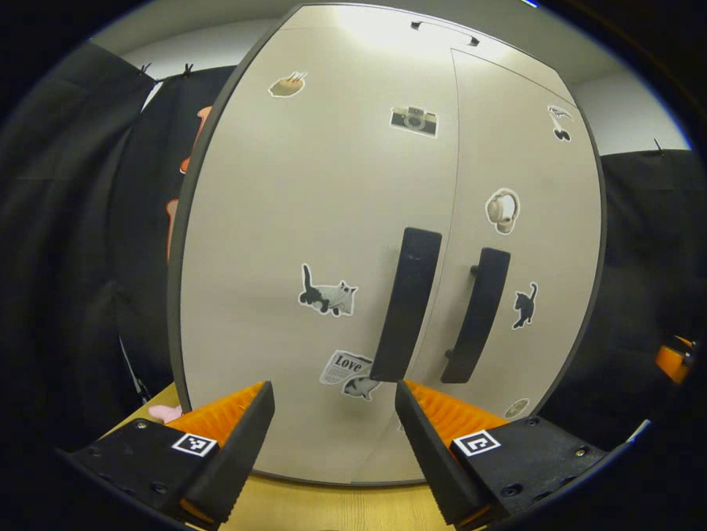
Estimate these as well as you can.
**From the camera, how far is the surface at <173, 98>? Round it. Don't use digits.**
Sixty-two centimetres.

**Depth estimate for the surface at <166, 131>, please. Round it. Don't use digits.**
Sixty-three centimetres.

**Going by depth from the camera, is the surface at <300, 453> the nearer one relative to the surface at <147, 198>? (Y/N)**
Y.

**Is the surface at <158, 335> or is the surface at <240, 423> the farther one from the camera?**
The surface at <158, 335>.

